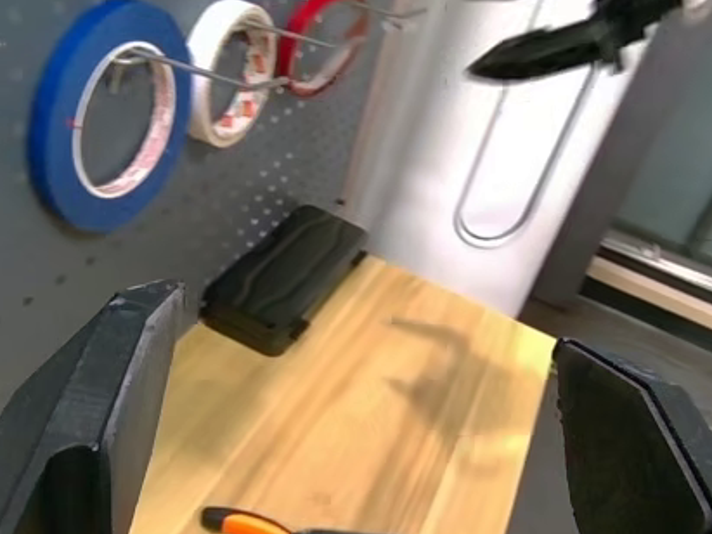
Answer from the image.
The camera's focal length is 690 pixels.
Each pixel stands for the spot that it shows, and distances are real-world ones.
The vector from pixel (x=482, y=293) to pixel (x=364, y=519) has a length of 67.0 centimetres.
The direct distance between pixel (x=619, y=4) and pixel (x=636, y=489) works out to 36.4 centimetres.
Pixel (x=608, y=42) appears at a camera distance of 39.3 centimetres.
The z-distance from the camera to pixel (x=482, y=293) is 108.1 centimetres.
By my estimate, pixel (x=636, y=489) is 9.6 centimetres from the camera.
